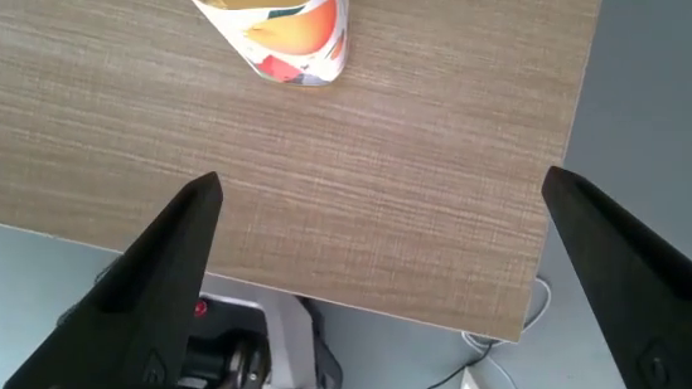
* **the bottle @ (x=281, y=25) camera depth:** 16 centimeters.
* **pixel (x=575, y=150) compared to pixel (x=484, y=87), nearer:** Pixel (x=484, y=87).
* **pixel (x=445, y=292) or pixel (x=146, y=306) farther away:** Pixel (x=445, y=292).
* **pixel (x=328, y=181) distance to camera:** 26 centimeters.
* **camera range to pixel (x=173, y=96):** 26 centimeters.
